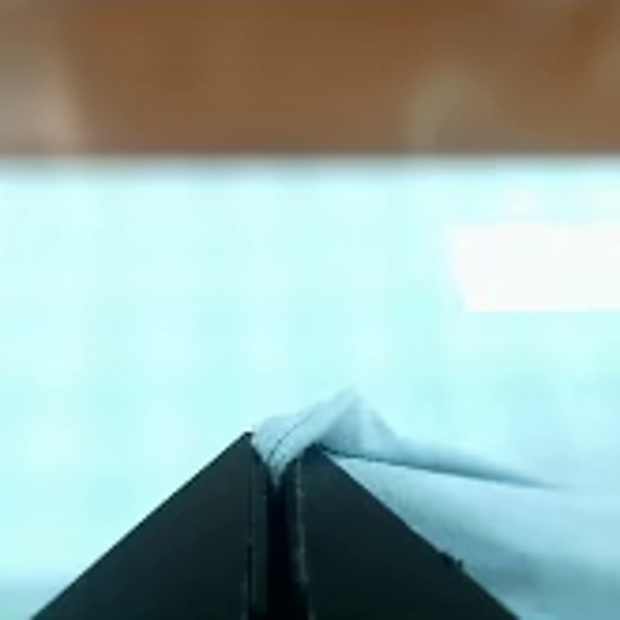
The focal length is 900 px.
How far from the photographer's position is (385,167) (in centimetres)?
77.4

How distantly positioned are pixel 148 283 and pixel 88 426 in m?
0.128

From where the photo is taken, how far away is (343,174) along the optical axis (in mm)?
765

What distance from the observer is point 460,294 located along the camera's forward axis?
709mm

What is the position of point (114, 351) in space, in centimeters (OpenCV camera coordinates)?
(-14.1, 3.0, 65.0)

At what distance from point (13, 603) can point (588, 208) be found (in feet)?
1.773

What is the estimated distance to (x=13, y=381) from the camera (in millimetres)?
627

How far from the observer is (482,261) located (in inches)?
28.68

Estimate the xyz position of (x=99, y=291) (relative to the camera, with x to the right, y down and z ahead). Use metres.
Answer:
(-0.158, -0.014, 0.677)

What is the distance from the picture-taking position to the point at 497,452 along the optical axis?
0.635m

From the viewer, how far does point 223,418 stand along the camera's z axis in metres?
0.629

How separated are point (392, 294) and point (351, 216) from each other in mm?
81

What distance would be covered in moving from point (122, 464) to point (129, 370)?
0.073m

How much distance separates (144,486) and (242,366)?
115 millimetres

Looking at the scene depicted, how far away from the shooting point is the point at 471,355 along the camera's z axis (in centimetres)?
67.9

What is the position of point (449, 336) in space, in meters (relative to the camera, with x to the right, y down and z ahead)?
(0.105, 0.020, 0.686)

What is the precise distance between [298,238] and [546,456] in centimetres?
25.3

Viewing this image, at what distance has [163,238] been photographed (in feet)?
2.331
